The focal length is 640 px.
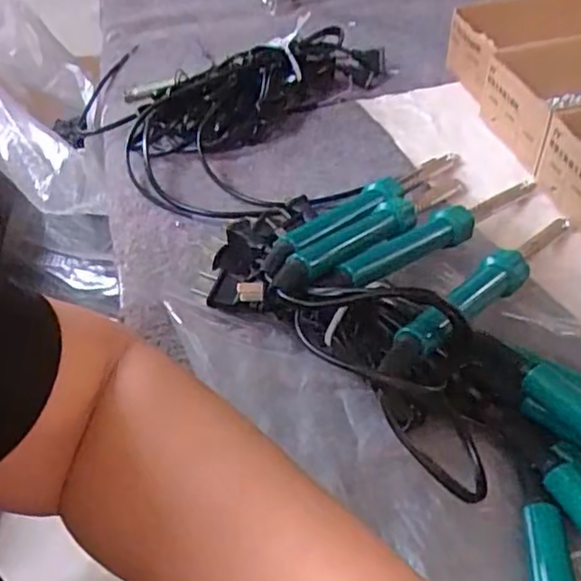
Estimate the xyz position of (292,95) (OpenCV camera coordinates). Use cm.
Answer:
(0.1, -18.0, 59.1)

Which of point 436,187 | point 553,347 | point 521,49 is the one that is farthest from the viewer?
point 521,49

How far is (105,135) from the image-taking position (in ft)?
1.901

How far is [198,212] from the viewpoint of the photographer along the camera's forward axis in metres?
0.487

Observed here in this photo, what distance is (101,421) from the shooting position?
266mm

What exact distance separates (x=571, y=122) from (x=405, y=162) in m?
0.127

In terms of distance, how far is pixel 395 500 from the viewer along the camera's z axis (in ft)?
1.003

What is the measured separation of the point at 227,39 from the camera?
28.09 inches

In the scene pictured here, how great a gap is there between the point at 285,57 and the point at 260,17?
25.4 centimetres

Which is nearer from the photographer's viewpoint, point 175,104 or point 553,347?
point 553,347

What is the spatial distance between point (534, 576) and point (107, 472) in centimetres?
18.7

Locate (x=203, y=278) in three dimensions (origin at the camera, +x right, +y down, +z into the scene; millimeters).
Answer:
(-58, -8, 419)

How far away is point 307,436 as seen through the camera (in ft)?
1.084

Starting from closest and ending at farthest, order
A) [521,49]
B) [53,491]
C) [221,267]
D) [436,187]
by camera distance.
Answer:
[53,491] → [221,267] → [436,187] → [521,49]

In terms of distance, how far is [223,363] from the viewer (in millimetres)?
372

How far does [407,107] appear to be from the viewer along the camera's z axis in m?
0.600

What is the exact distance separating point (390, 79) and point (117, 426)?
0.484m

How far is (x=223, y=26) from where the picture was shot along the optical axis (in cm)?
74.9

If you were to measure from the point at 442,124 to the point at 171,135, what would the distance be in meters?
0.239

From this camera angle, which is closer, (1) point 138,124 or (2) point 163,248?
(2) point 163,248

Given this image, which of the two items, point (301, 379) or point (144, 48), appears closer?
point (301, 379)

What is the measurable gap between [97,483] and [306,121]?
1.313 ft

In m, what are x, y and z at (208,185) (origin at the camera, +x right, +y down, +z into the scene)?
(-0.068, -0.085, 0.518)
